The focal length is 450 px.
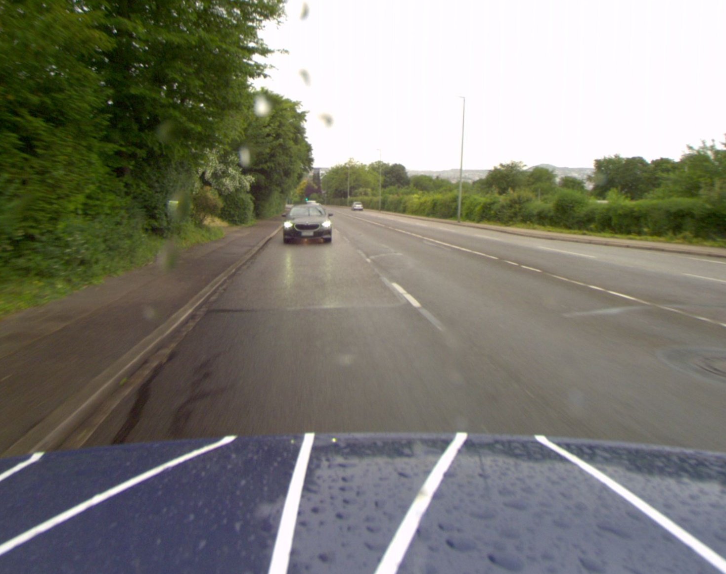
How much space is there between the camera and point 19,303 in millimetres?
5727

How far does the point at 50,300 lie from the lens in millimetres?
6255

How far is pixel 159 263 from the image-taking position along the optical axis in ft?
34.5

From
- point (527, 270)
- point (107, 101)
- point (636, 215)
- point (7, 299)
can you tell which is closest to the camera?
point (7, 299)

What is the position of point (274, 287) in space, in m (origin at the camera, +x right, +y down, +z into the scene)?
(-1.78, 0.00, 8.76)

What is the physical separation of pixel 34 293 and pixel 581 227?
2342cm

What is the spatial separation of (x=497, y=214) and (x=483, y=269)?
2627cm

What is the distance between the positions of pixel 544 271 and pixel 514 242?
21.6 ft

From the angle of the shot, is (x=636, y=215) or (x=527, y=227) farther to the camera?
(x=527, y=227)

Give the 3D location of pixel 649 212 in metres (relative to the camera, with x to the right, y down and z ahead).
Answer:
(12.08, -3.35, 20.60)

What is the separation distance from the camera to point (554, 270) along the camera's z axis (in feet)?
31.1

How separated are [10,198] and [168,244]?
7.21 metres

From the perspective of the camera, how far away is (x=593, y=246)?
1527cm

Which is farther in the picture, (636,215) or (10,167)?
(636,215)

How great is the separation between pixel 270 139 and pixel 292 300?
2232cm

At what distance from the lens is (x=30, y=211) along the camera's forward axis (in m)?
5.70

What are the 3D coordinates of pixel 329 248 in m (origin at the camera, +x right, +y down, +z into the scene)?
(-1.04, -1.14, 13.04)

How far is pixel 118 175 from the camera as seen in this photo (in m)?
10.5

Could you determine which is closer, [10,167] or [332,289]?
[10,167]

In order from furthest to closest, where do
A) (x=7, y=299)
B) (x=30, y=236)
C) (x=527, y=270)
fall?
(x=527, y=270) → (x=30, y=236) → (x=7, y=299)

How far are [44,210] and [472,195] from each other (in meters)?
35.5

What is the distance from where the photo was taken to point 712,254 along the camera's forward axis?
15029mm

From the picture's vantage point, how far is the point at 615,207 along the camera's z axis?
22.2 metres
